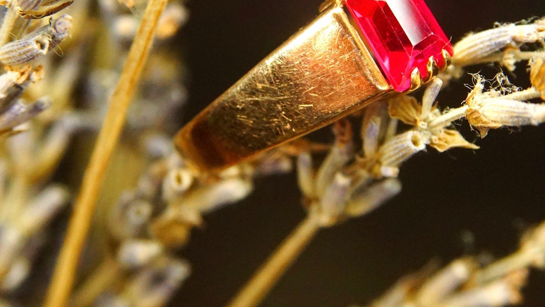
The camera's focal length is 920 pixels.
- the red gemstone distance from lens (inches): 2.4
- camera depth of the gold ring near (324,70) (inches): 2.5
- lens-to-lavender flower bud near (499,40) distance (inches): 2.6
